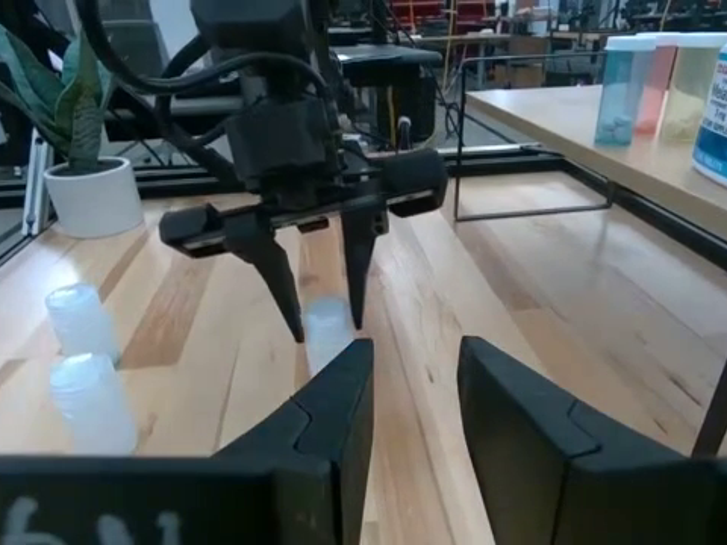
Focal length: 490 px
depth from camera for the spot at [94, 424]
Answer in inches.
10.7in
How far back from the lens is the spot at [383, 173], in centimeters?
30.4cm
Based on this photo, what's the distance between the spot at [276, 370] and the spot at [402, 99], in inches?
41.3in
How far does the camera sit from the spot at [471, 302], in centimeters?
43.0cm
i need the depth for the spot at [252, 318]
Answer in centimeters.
42.1cm
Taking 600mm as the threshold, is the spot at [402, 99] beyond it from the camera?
yes
